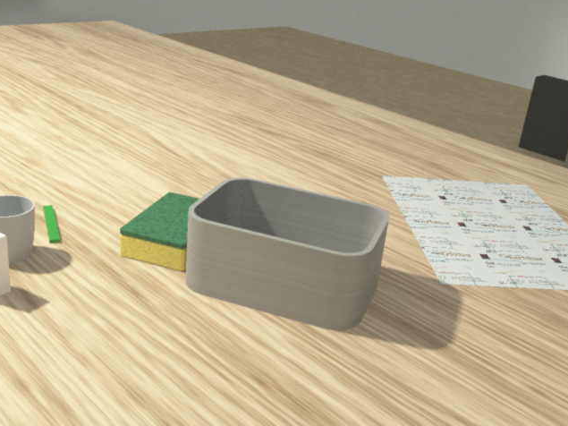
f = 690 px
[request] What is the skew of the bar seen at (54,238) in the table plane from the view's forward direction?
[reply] 24°
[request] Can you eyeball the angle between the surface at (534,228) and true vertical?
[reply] 90°
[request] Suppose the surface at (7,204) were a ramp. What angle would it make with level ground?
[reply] 89°
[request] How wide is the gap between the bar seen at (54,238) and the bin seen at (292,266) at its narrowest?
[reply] 142 millimetres
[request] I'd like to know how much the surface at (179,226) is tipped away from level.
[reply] 0°
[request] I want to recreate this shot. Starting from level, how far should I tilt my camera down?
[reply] 24°
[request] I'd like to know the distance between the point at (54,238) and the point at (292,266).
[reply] 261 millimetres
